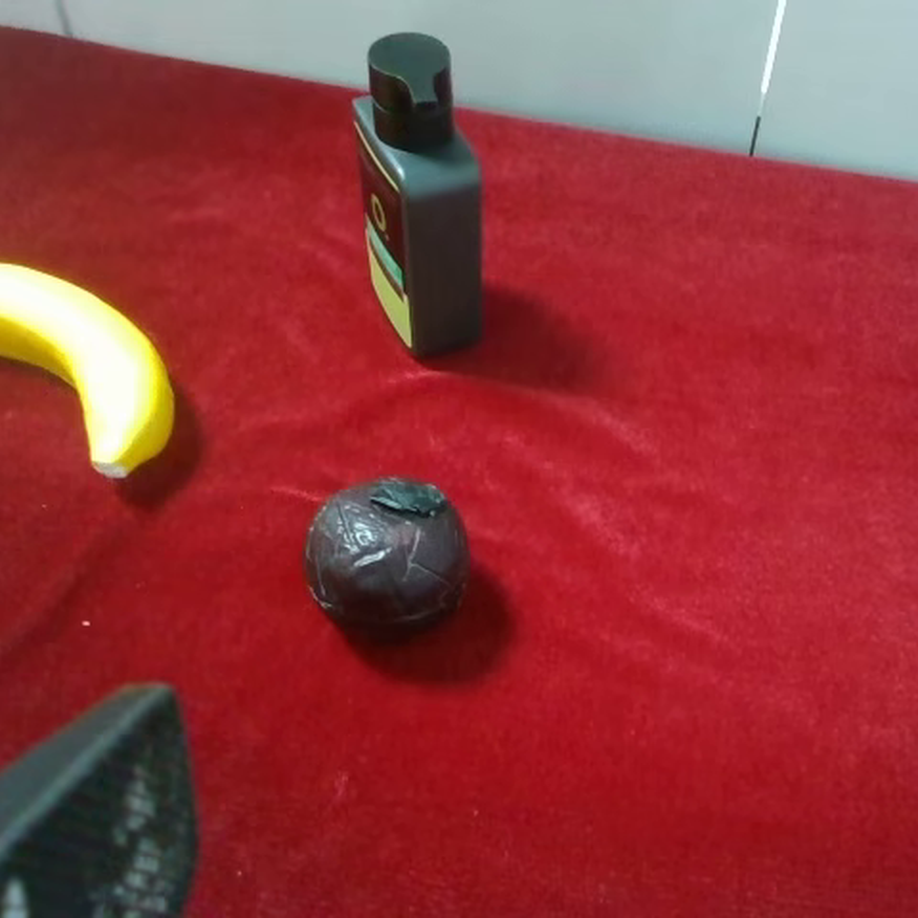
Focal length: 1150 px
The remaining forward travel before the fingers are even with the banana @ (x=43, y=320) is 0.366 metres.
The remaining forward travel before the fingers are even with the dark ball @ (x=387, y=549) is 0.253 metres.
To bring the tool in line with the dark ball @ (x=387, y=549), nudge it left.
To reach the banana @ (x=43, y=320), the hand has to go left.
